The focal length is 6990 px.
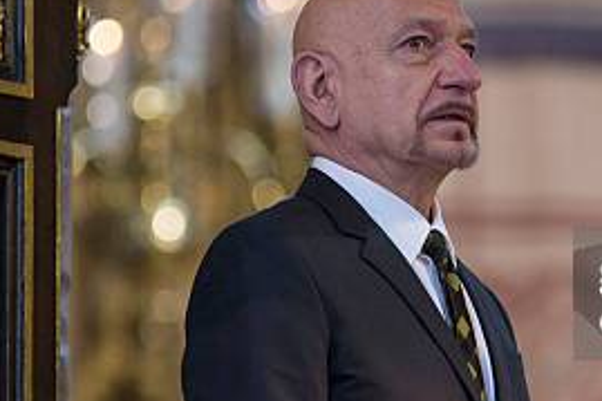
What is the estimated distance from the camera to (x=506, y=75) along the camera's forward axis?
21.8m

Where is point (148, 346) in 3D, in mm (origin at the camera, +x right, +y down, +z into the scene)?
(-487, 466, 22395)

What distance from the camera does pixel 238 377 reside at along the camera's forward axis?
802 cm

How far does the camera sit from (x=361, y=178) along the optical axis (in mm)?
8618

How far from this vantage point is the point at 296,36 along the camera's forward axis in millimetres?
8751

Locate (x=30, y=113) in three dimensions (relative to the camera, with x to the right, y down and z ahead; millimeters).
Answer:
(-372, -120, 9611)

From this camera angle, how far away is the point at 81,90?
2213cm

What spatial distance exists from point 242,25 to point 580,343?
48.3 feet

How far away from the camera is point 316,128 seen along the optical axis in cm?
873

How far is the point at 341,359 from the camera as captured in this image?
8.21 m

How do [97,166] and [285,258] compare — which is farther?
[97,166]

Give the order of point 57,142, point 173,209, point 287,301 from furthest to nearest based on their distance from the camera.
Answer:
point 173,209, point 57,142, point 287,301

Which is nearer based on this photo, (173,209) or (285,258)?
(285,258)

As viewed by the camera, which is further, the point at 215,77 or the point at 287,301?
the point at 215,77

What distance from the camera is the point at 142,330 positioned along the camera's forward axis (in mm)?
22395

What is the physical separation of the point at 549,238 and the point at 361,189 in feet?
42.6

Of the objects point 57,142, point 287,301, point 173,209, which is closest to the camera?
point 287,301

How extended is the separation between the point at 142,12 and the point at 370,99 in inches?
554

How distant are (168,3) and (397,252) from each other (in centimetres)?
1428

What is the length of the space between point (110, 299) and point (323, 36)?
13687 mm

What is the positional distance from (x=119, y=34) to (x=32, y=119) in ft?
42.4

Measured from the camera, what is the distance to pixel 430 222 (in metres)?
8.69

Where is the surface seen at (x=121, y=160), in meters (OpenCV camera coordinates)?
(-0.57, -0.13, 22.39)
